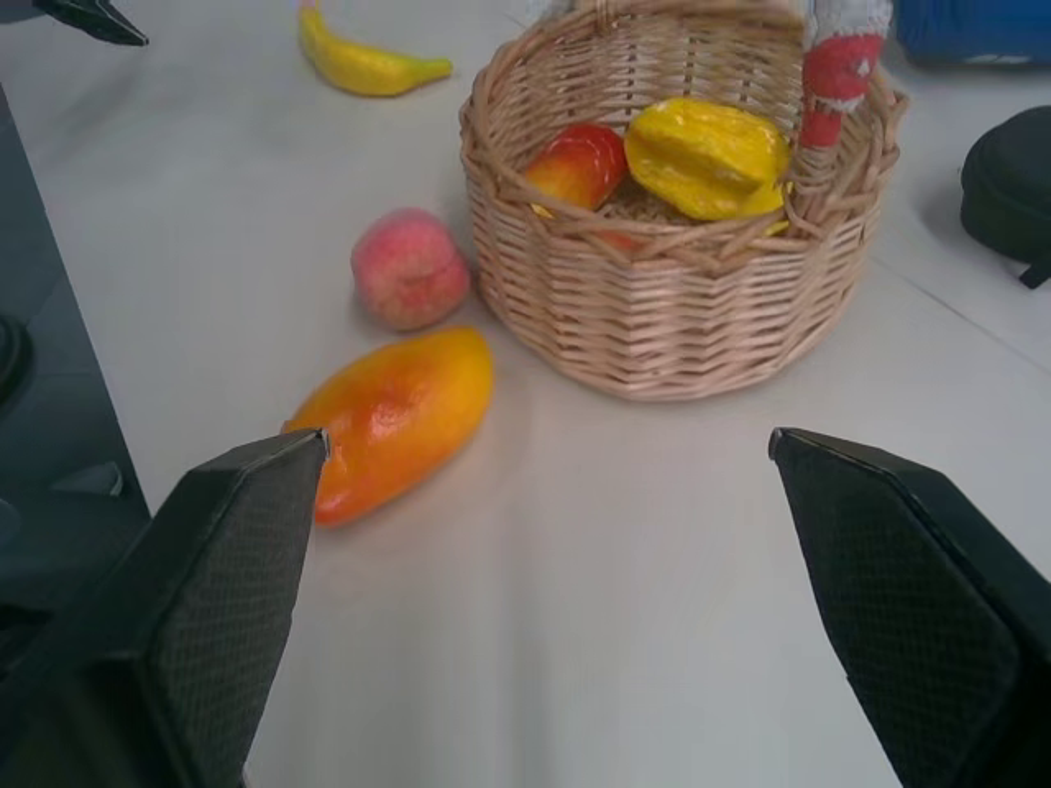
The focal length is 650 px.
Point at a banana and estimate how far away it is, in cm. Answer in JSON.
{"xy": [363, 69], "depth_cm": 48.2}
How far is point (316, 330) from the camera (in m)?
0.364
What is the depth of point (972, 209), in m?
0.360
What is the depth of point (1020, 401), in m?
0.313
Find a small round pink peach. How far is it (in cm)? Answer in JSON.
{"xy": [406, 261], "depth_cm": 31.3}
